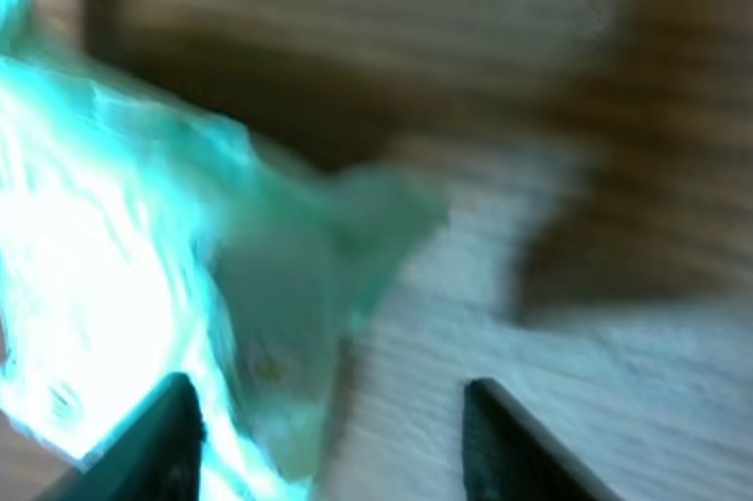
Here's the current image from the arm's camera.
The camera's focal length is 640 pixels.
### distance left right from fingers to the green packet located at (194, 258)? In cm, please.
2.2 cm left

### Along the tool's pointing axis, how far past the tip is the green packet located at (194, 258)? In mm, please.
7 mm

